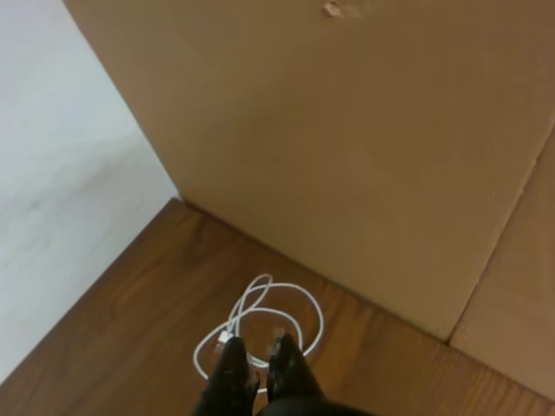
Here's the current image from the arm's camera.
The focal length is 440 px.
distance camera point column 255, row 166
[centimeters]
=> The depth is 43.6 cm.
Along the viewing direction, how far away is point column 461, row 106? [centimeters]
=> The depth is 23.5 cm.
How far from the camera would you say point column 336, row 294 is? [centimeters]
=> 53.3 cm, roughly.
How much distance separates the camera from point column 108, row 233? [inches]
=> Roughly 22.7 in.
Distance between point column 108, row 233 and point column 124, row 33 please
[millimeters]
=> It's about 281 mm.
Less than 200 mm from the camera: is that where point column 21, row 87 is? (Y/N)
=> N
